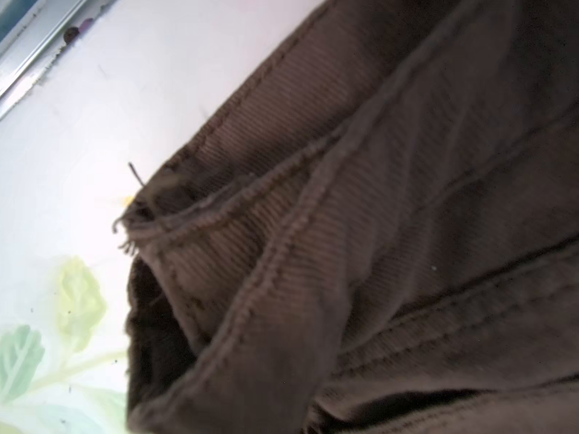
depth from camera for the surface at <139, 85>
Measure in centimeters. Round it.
8 cm.

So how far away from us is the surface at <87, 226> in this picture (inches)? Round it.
3 in.

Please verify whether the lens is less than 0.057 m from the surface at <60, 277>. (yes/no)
No.

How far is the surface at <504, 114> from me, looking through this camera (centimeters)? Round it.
9 cm.

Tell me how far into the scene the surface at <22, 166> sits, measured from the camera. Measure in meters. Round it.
0.08 m.

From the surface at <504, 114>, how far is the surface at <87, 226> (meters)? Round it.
0.15 m.

